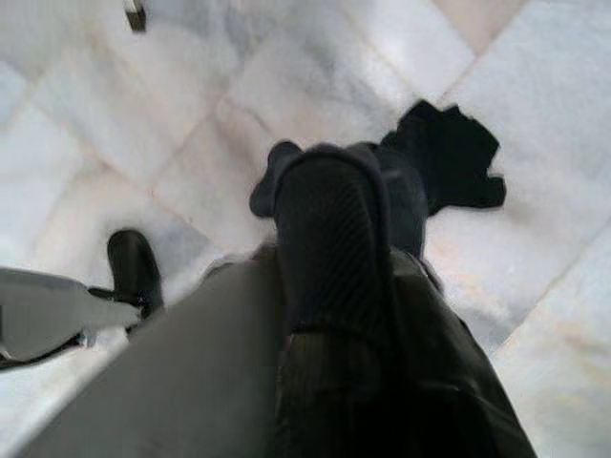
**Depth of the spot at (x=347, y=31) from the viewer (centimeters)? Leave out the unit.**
62.3

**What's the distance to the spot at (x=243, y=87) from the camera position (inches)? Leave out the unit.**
24.8

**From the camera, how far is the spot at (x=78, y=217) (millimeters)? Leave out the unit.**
644

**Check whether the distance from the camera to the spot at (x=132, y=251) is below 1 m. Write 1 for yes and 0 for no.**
1

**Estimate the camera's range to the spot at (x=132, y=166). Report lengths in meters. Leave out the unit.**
0.638

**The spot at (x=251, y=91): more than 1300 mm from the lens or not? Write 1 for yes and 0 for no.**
0

